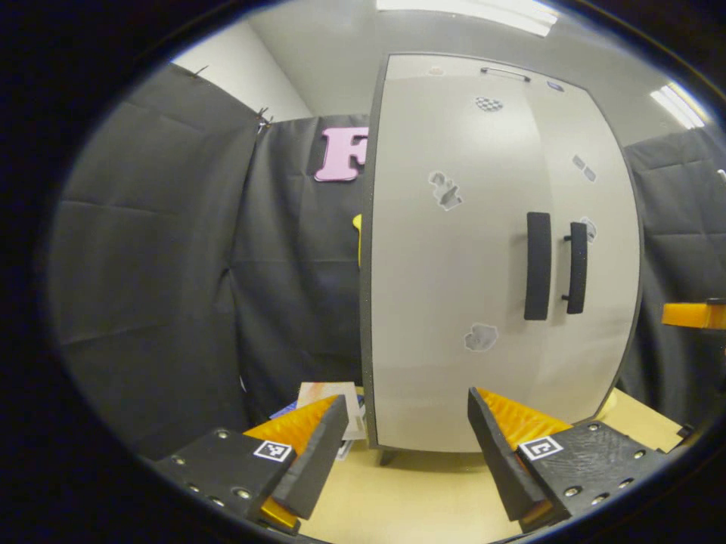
depth of point column 283, row 191 -> around 38.0 inches
Find the depth of point column 305, row 183. -> around 37.2 inches
Which has the larger depth value, point column 373, row 202 or point column 304, row 172? -> point column 304, row 172
Looking at this photo, would you say point column 324, row 262 is nearer to the camera than point column 524, row 177? Write 1 for yes and 0 for no. -> 0
Please verify whether the lens is less than 20 inches from point column 293, row 313. Write 1 for yes and 0 for no. -> 0
distance from point column 324, row 262 to point column 373, row 202? -> around 24.6 inches
How far apart are point column 304, row 172 and point column 283, row 191 in real space, point to point? -> around 5.0 inches
